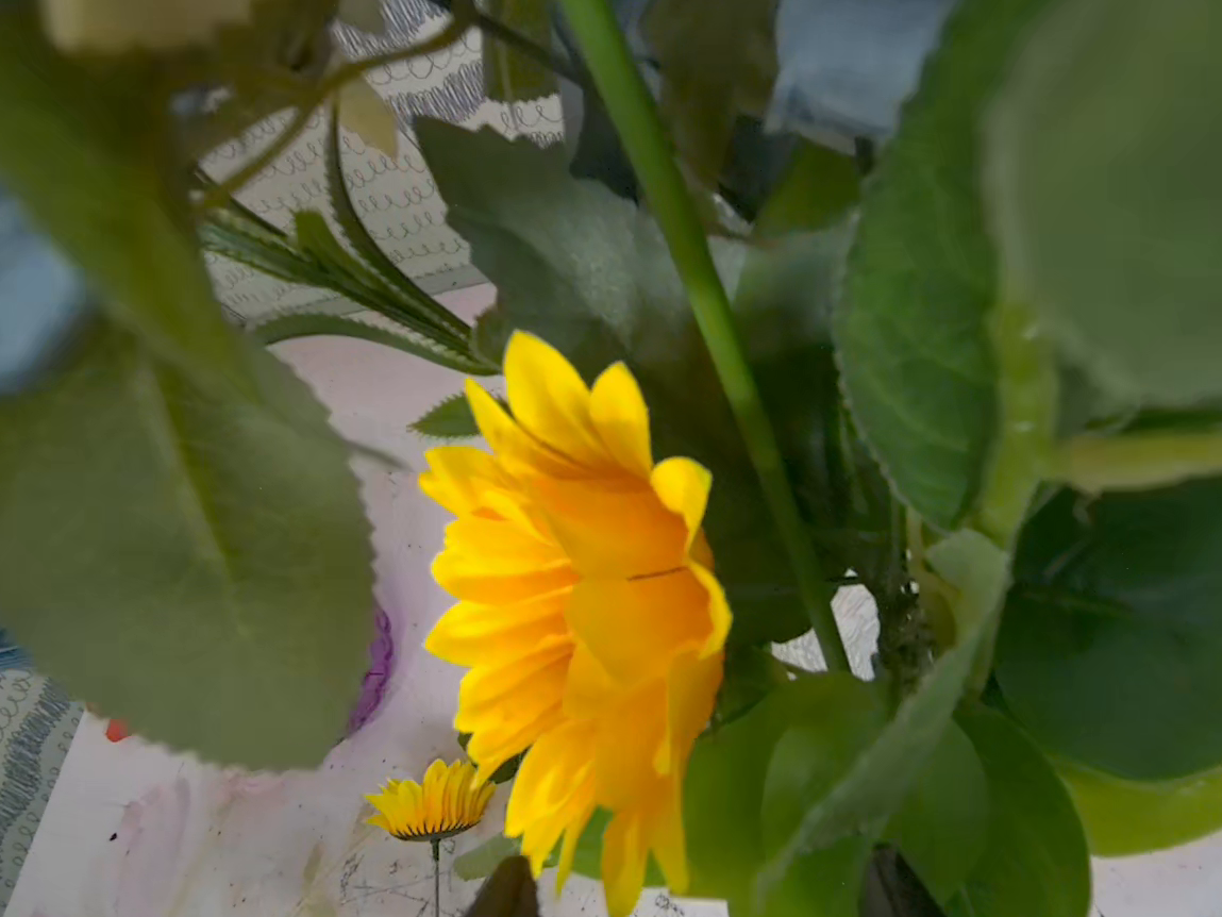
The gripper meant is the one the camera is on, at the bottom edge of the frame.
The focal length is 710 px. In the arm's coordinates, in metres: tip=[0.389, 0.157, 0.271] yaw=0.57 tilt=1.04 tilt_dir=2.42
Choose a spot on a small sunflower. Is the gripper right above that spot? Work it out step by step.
Small sunflower: pixel (432, 810)
Where the gripper would land: (763, 896)
Gap right in the image ≈ -0.250 m
Gap up in the image ≈ 0.040 m
Image right, in the arm's axes = (cos(yaw), sin(yaw)) = (cos(0.57), sin(0.57)) = (0.842, 0.540)
Image up, in the arm's axes = (-sin(yaw), cos(yaw)) = (-0.540, 0.842)
Move = gap right · image right + gap up · image up = -0.250 · (0.842, 0.540) + 0.040 · (-0.540, 0.842) = (-0.232, -0.101) m
Goal = tip + move = (0.389, 0.157) + (-0.232, -0.101) = (0.157, 0.056) m
Distance to move = √((-0.232)² + (-0.101)²) = 0.253 m
Lined up (within 0.02 m)? 0.253 ≥ 0.02, so no
